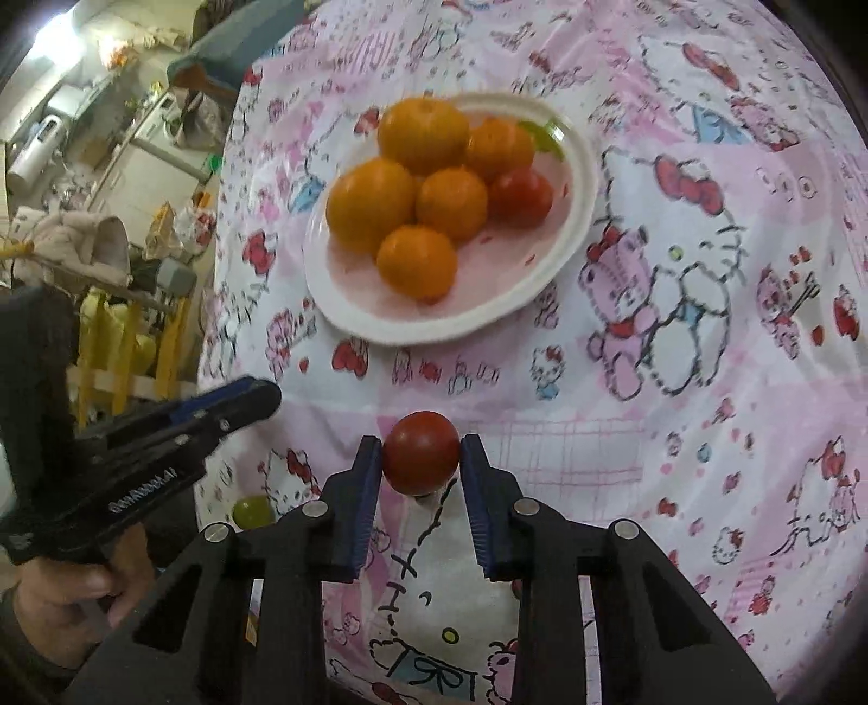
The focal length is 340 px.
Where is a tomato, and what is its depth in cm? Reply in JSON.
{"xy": [421, 452], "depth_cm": 11.5}
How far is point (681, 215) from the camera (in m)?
0.12
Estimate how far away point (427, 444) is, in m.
0.12
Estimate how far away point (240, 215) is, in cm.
28.9
